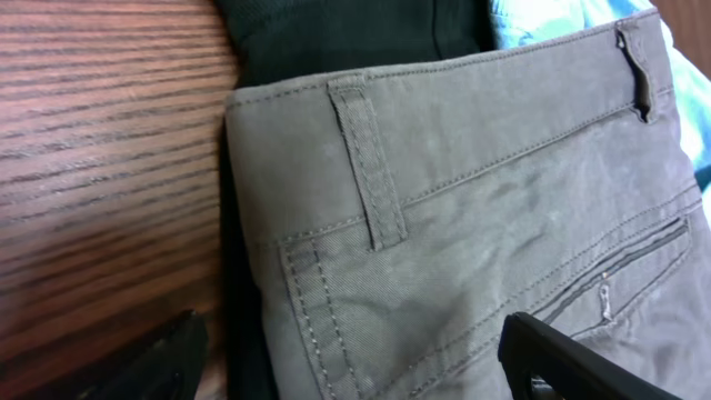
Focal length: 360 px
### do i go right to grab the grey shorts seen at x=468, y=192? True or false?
true

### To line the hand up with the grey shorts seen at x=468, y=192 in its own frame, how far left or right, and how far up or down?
3.7 cm to the right, then 2.5 cm up

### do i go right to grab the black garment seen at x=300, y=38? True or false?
false

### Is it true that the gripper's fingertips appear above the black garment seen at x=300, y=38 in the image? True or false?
false

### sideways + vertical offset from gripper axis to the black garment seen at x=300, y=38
1.5 cm to the left, then 7.0 cm up

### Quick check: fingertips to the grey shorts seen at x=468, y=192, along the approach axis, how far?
about 3.4 cm

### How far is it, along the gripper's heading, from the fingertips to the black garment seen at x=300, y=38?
about 3.8 cm

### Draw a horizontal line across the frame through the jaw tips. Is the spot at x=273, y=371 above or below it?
below

